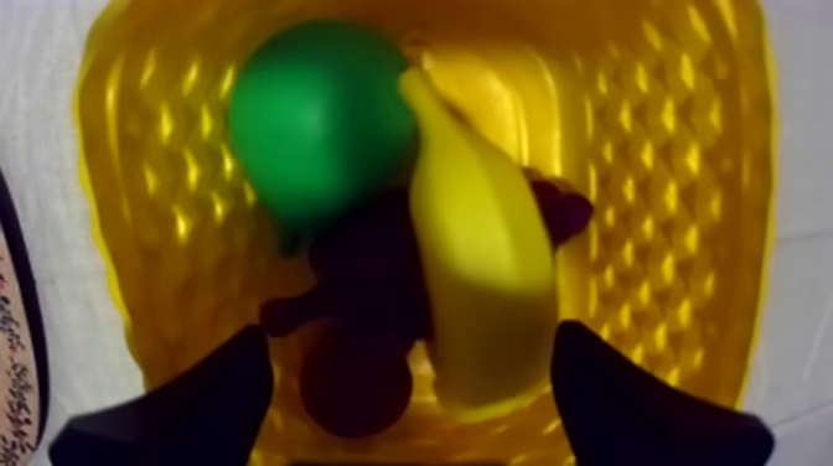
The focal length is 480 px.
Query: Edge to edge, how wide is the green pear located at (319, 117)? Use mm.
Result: 59
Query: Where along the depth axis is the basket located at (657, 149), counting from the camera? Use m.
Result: 0.163
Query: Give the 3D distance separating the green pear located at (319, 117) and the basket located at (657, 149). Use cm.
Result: 12.0
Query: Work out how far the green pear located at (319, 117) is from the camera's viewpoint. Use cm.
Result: 12.9
